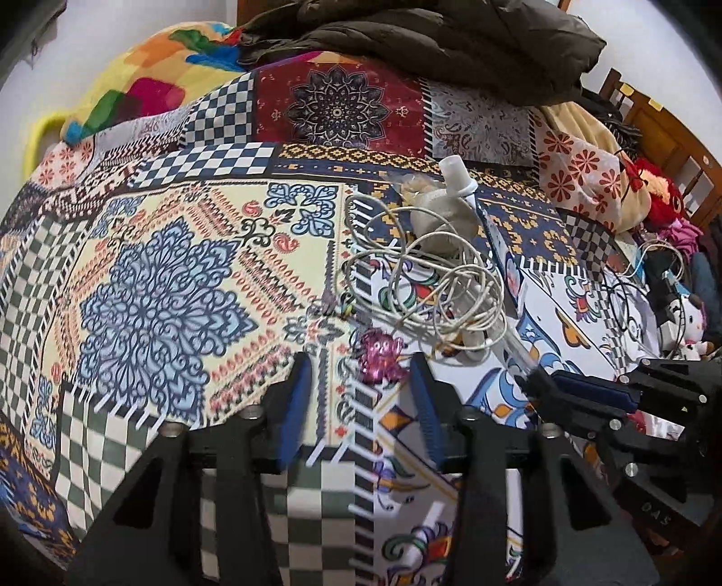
Camera-to-point (290, 324) range?
Around 13.5cm.
I need to know which of point (169, 376) and point (241, 275) is farther from the camera.
Point (241, 275).
Range to point (444, 163)?
Around 12.8cm.
What's the z-distance of point (431, 61) from the camera?
Around 22.9cm.
Could you estimate how far point (543, 411) is from the camera?
Around 11.3cm.
Estimate the distance from the camera to point (444, 201).
Around 14.1cm.
Measure how far point (290, 324) and point (431, 61) are from each other.
Around 31.6cm.
what is distance between point (543, 411) and point (241, 275)
Around 18.1cm.
